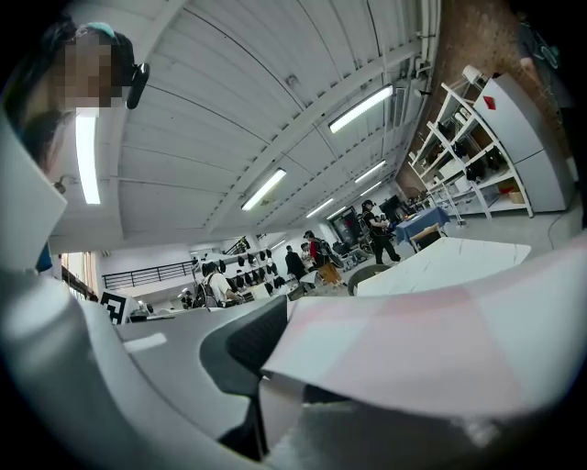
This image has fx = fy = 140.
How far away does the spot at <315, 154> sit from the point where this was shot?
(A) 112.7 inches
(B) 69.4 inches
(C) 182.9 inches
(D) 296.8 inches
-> A
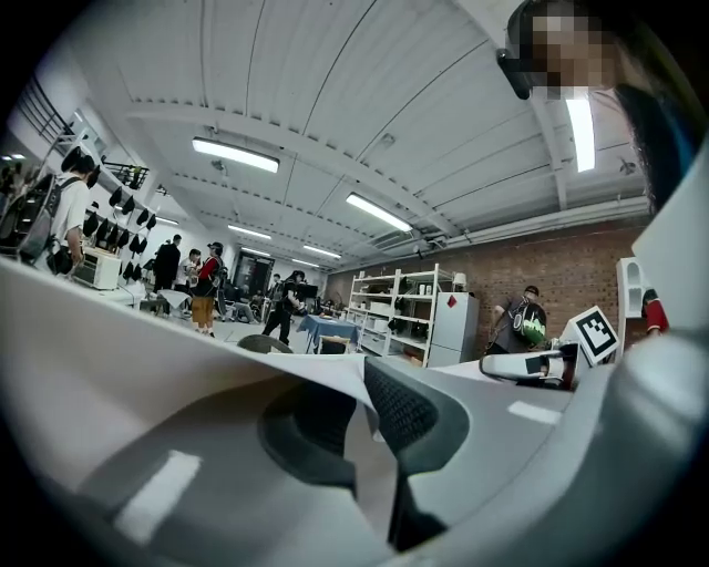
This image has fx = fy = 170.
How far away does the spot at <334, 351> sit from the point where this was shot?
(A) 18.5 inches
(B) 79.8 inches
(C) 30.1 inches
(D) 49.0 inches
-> B
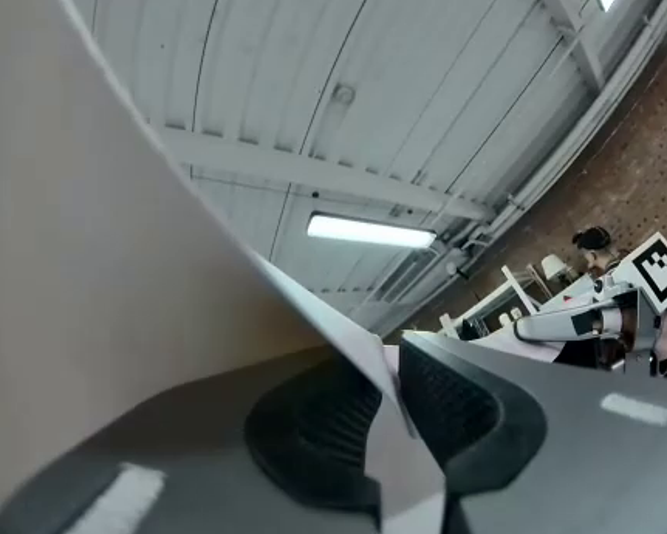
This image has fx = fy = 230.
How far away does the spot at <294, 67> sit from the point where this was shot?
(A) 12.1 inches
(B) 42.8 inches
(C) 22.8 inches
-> B
